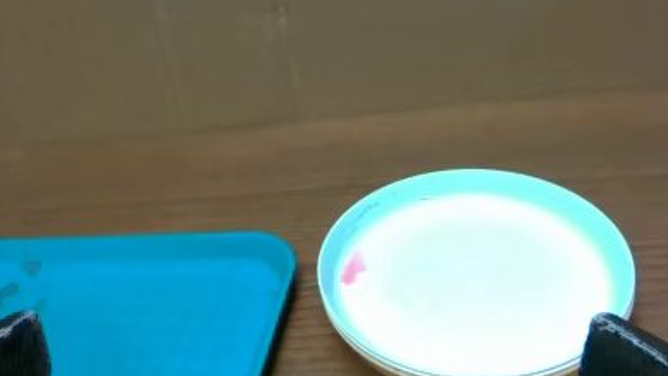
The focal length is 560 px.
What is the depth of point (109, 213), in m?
0.536
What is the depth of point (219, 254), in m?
0.428
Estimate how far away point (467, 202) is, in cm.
41.3
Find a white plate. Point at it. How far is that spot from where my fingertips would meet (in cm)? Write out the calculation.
Where the fingertips would meet: at (310, 343), depth ≈ 9.5 cm
White plate: at (476, 263), depth ≈ 36.5 cm
Forward = object depth - fingertip depth = 36.5 - 9.5 = 27.0 cm
Right of the fingertips ≈ 10.8 cm
Down from the fingertips ≈ 4.7 cm
Total distance = sqrt(forward^2 + right^2 + down^2) = sqrt(27.0^2 + 10.8^2 + 4.7^2) = 29.5 cm
